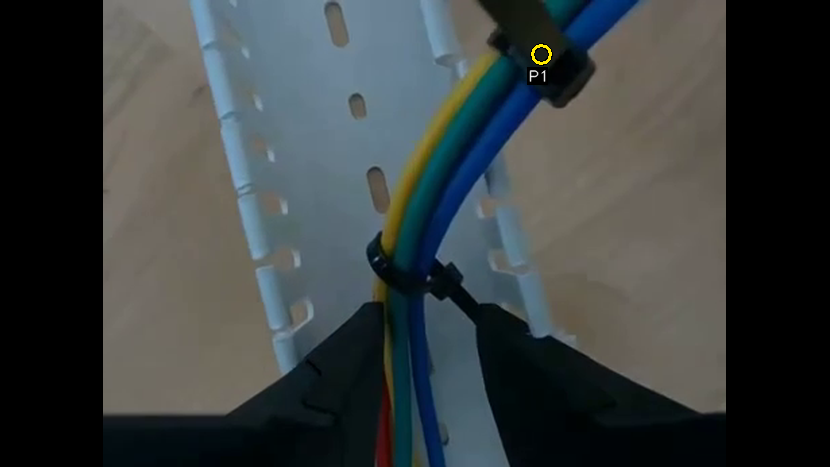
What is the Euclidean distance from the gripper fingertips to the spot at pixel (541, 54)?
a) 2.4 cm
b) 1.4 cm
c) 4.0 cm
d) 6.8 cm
d
